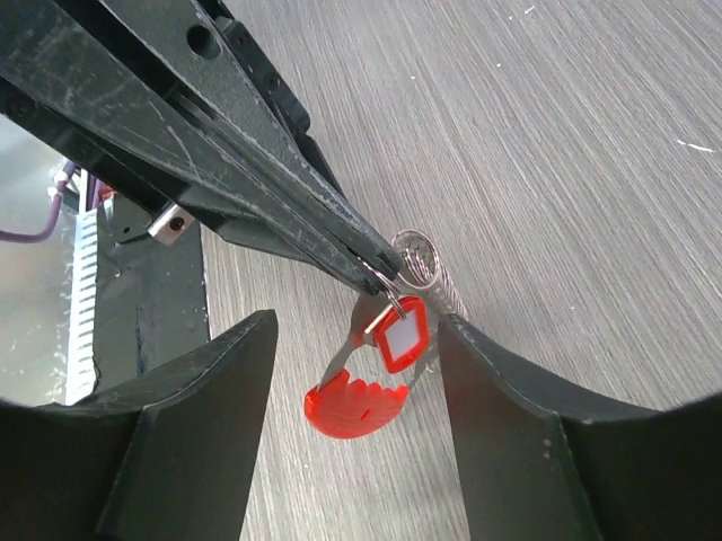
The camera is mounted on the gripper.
1. what sideways move puts the gripper in line with the small windowed red tag at (401, 336)?
1.5 centimeters to the right
2. How far is it from the fingertips to the red fob at (355, 409)?
a) 8.7 centimeters b) 5.9 centimeters c) 12.9 centimeters d) 4.0 centimeters
b)
